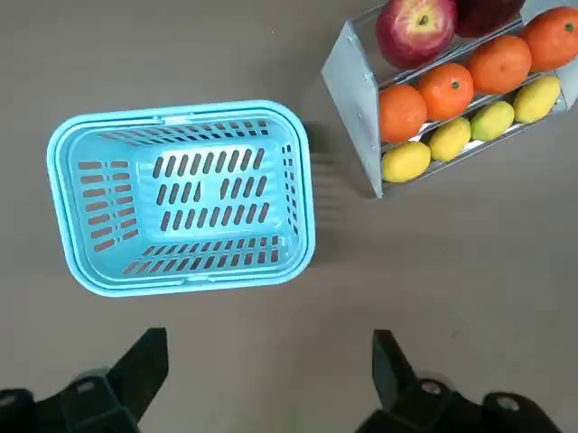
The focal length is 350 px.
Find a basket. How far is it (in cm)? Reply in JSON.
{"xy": [181, 113], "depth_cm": 42.1}
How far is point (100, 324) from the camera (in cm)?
65.0
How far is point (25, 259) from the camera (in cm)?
62.5
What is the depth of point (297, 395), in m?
0.686
